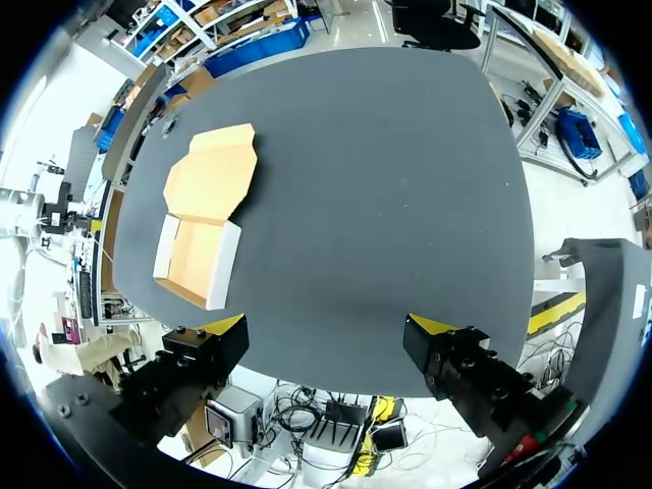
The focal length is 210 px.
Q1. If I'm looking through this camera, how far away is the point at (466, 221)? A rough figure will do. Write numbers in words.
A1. twenty-five centimetres

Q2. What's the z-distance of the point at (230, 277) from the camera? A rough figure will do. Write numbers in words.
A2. thirty-three centimetres

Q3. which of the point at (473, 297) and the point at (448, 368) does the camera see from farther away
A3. the point at (473, 297)

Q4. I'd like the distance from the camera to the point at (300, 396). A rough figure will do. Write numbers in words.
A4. eighty-nine centimetres

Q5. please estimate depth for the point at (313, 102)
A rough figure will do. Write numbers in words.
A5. thirty-five centimetres

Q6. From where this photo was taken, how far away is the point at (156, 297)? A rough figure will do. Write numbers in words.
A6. thirty-nine centimetres

